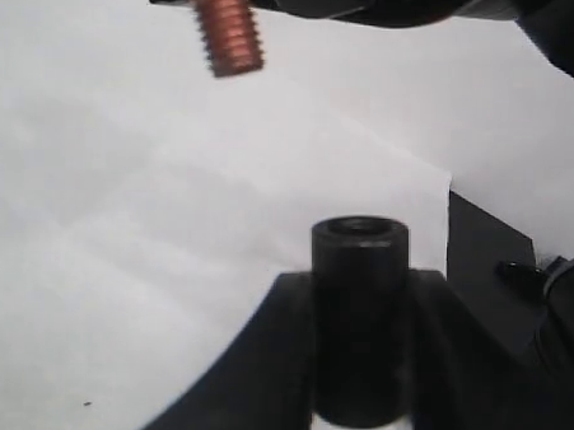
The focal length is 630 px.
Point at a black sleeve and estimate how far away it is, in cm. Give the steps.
Position in the image: (360, 321)
Edges: (360, 215), (360, 428)
Size in the image = 428 - 215 = 213 px
True size: about 3.8 cm
Depth = focal length * true size / size in the image = 630 * 3.8 / 213 = 11.2 cm
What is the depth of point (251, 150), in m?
0.569
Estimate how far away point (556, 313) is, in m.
0.388
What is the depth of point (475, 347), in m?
0.087
